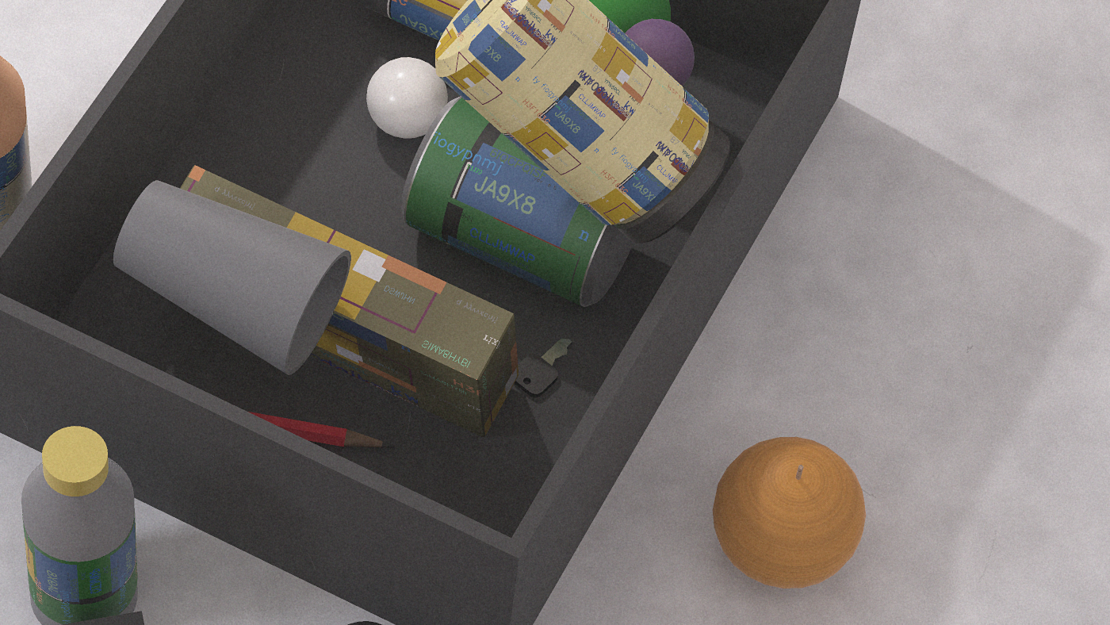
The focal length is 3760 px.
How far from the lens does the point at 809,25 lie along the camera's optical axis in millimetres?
1985

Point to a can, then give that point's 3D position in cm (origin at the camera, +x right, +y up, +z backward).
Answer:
(507, 209), at (-2.4, 5.2, -189.9)

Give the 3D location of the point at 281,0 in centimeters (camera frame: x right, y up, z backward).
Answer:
(-14.8, 16.9, -203.8)

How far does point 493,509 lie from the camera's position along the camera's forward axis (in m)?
1.88

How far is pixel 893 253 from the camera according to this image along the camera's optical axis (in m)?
1.98

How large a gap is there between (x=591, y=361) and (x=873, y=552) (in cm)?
17.6

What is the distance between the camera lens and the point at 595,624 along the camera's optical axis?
72.87 inches

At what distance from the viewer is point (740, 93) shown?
202.8 cm

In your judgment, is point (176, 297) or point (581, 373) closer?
point (176, 297)

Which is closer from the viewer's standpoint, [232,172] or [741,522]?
[741,522]

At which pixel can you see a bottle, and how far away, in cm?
(79,531), 174.1 cm

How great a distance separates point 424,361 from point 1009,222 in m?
0.35

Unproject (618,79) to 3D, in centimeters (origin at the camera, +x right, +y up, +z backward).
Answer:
(3.0, 11.3, -181.7)

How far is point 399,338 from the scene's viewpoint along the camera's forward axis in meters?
1.83

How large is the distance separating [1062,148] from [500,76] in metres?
0.37

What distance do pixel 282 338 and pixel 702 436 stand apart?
0.25 m

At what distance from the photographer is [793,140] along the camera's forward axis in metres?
1.95

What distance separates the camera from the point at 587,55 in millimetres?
1811
